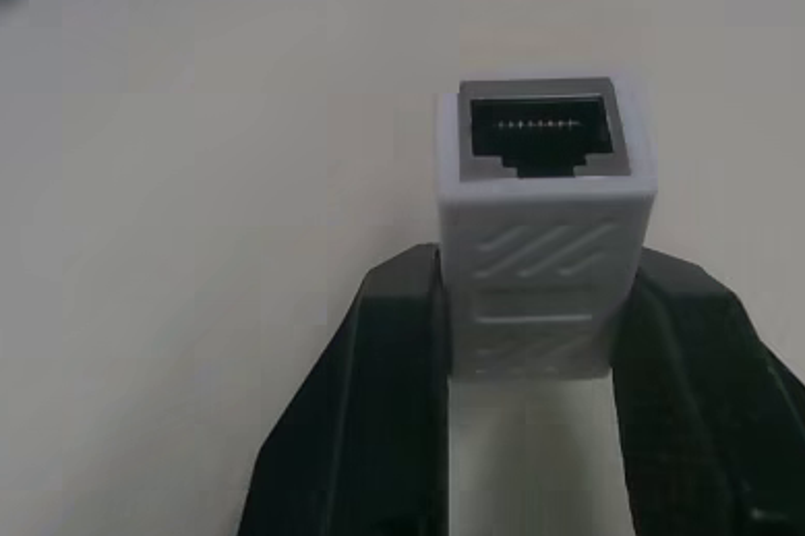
the white coupler seen at (543, 214) width (centimetres):
2.0
